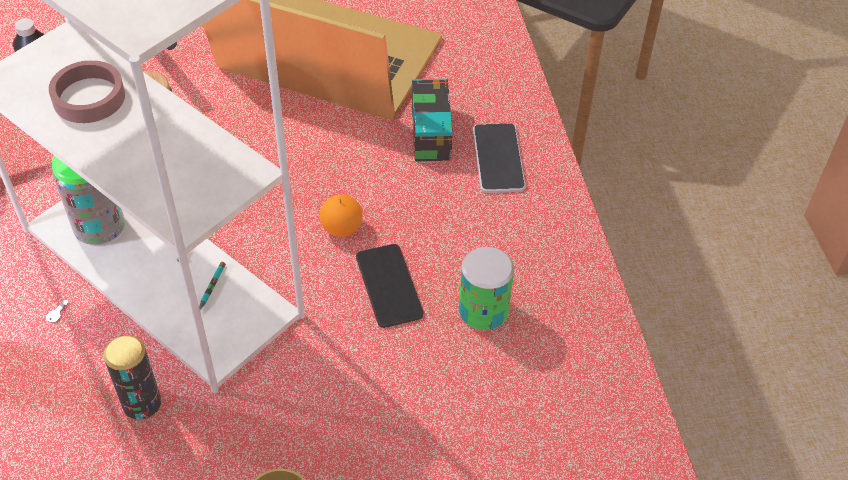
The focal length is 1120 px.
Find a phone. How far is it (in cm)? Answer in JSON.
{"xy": [389, 285], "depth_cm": 167.2}
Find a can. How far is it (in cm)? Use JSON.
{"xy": [132, 377], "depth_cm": 144.7}
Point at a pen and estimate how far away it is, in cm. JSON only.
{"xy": [212, 284], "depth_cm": 165.3}
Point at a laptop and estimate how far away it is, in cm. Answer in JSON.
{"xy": [325, 52], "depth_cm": 180.4}
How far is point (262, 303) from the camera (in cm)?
164.4
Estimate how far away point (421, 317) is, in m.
1.64
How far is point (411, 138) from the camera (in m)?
1.88
